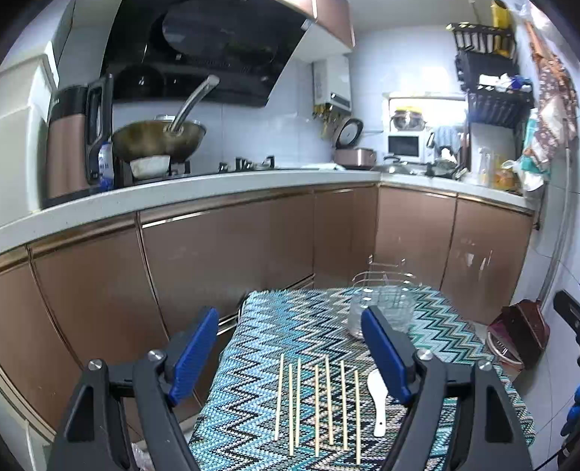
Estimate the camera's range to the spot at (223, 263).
56 centimeters

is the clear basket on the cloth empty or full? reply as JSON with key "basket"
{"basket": "empty"}

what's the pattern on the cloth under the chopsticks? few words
zigzag stripes

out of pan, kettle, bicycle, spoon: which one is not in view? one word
bicycle

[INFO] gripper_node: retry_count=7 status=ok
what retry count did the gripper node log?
7 retries

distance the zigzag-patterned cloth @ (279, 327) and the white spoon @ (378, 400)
28 centimeters

